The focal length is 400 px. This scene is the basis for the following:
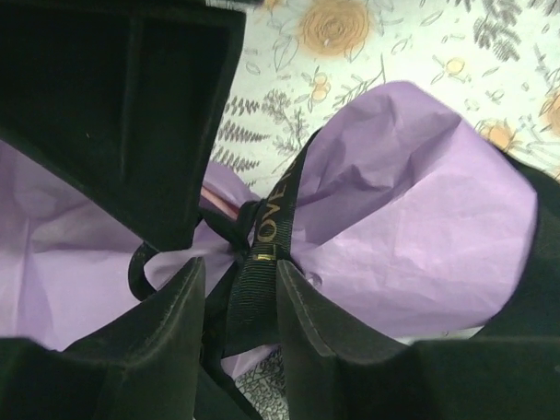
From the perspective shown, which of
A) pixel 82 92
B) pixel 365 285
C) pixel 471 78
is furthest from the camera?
pixel 471 78

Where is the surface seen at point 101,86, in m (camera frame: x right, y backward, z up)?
(-0.043, -0.092, 0.030)

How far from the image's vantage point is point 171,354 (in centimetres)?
8.1

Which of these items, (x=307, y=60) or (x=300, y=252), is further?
(x=307, y=60)

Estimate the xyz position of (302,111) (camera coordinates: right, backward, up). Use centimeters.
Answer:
(1.3, -24.7, 6.0)

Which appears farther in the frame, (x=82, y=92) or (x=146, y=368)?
(x=82, y=92)

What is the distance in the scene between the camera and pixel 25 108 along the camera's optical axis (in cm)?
8.7

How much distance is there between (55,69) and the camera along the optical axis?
0.282 feet

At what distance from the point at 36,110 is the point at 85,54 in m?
0.02

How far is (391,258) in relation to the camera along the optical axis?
13.9 cm

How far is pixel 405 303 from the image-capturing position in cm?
14.0

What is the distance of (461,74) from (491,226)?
128 mm

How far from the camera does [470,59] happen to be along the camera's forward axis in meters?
0.23

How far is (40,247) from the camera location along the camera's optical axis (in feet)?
0.60

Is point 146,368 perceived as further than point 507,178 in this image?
No

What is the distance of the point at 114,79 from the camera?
3.63 inches

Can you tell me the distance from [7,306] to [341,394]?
0.19 meters

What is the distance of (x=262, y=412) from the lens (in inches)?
8.14

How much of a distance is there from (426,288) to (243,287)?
0.208 feet

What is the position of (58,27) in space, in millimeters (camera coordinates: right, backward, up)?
(-47, -81, 39)

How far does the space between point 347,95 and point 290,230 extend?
129 millimetres

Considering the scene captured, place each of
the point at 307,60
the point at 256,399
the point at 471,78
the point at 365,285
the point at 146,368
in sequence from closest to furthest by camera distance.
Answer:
the point at 146,368, the point at 365,285, the point at 256,399, the point at 471,78, the point at 307,60

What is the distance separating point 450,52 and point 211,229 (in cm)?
17.4
